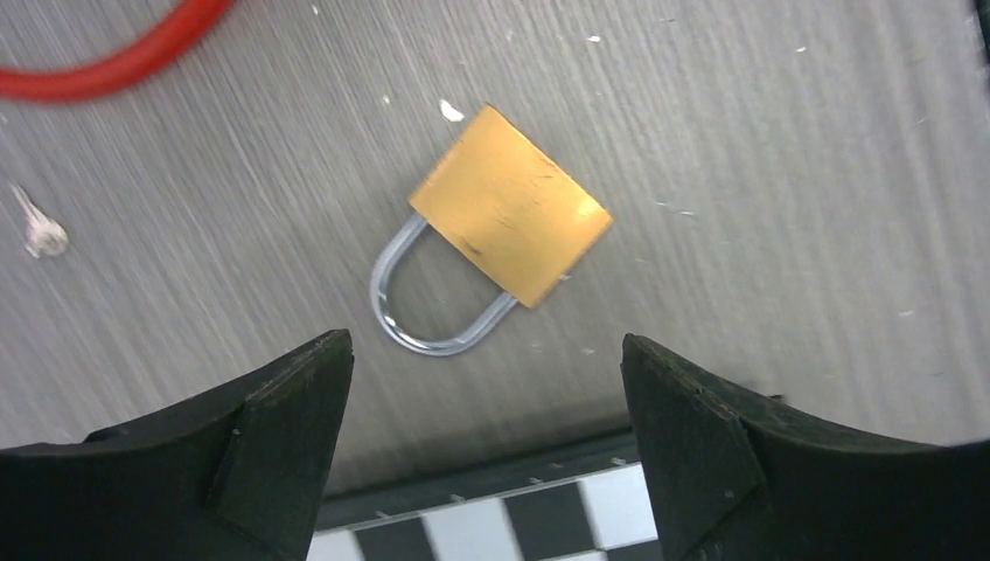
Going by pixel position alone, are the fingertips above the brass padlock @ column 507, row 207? no
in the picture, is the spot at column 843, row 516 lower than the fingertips yes
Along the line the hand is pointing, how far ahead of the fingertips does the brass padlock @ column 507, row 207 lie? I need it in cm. 6
